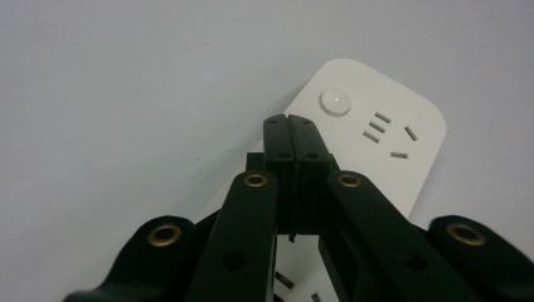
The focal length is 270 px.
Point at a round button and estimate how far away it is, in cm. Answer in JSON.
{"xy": [336, 102], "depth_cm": 12.8}
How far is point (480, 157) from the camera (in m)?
0.157
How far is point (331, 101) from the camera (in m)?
0.128
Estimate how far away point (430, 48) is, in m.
0.194
